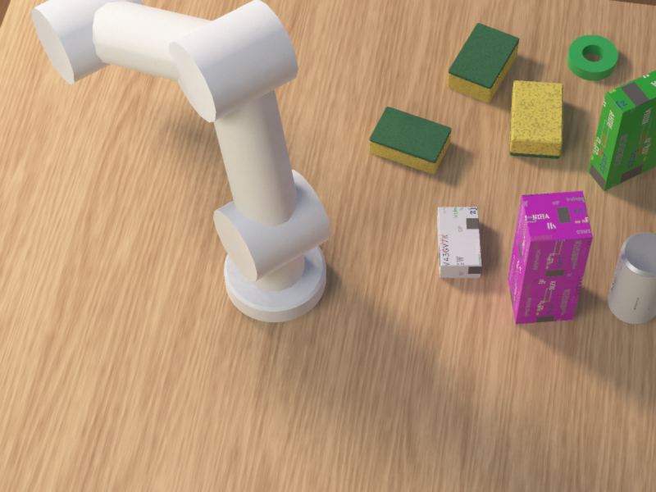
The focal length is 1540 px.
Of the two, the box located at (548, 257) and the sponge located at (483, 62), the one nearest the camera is the box.
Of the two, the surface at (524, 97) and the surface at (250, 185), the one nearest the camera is the surface at (250, 185).
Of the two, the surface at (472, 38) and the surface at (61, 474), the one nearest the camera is the surface at (61, 474).
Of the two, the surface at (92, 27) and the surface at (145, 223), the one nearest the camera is the surface at (92, 27).
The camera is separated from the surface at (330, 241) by 2.05 m.
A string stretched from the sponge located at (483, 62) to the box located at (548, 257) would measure 0.42 m.
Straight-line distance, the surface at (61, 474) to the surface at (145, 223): 0.38 m.
